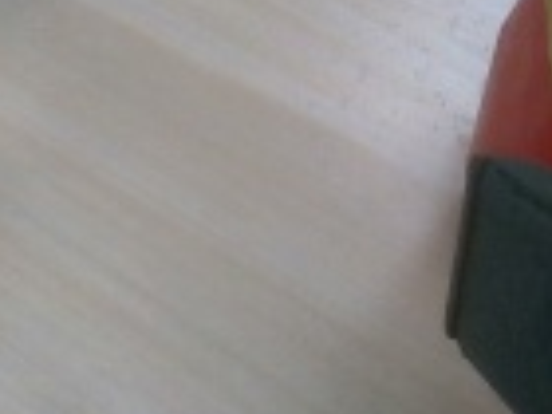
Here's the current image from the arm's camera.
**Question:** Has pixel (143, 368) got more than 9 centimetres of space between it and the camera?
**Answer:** Yes

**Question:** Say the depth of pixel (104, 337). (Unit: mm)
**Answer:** 180 millimetres

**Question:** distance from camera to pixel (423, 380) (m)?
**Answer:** 0.192 metres

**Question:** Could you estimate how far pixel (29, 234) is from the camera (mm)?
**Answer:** 192 millimetres

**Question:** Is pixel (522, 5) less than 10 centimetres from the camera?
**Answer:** No

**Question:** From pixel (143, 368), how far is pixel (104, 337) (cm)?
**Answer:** 1.1 centimetres

